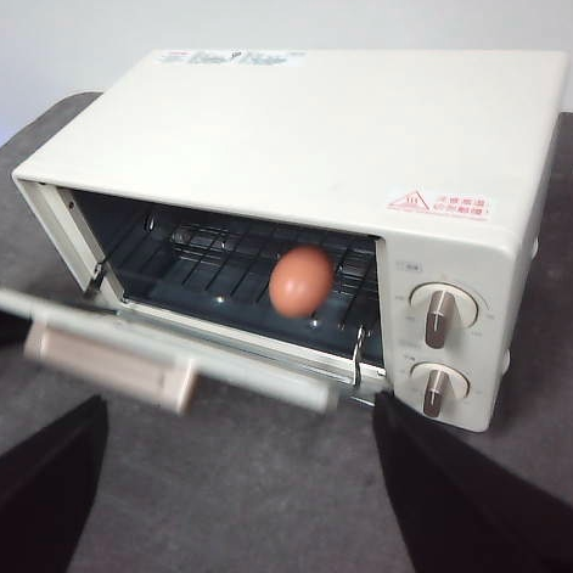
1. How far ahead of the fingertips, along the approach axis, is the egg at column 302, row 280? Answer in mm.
The egg at column 302, row 280 is 259mm ahead.
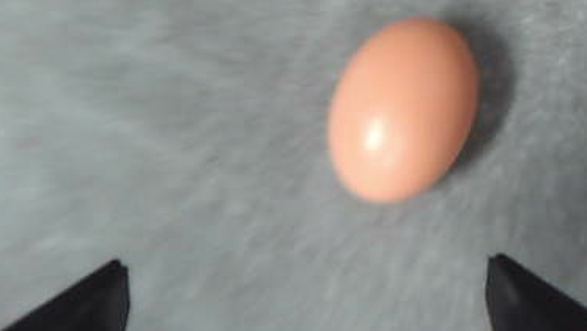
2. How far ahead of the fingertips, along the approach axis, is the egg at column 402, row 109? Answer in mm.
The egg at column 402, row 109 is 90mm ahead.
